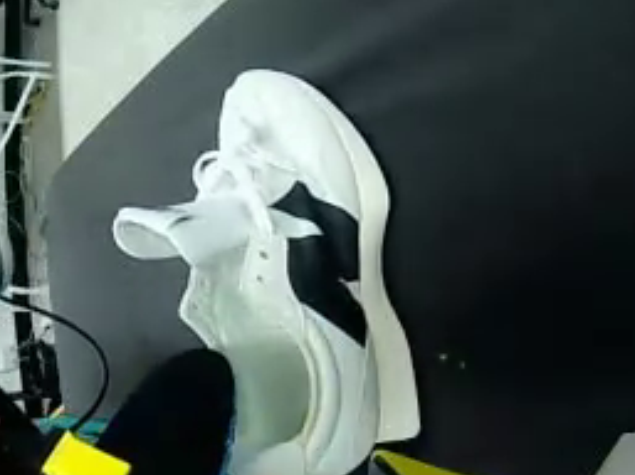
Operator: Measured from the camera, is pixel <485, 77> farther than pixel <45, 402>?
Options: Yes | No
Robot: No
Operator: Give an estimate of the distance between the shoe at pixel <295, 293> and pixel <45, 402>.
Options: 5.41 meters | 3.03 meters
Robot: 3.03 meters
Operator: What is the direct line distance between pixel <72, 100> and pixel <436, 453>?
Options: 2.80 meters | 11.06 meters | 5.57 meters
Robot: 2.80 meters
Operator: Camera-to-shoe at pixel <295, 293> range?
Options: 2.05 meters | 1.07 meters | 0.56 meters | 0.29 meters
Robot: 0.29 meters
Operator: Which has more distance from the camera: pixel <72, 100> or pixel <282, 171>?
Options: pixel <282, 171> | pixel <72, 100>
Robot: pixel <72, 100>
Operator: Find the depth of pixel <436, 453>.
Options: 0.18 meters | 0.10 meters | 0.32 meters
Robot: 0.32 meters
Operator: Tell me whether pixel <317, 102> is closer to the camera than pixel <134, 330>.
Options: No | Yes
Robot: Yes
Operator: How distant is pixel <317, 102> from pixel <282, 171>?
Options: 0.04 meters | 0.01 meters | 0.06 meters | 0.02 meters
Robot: 0.06 meters
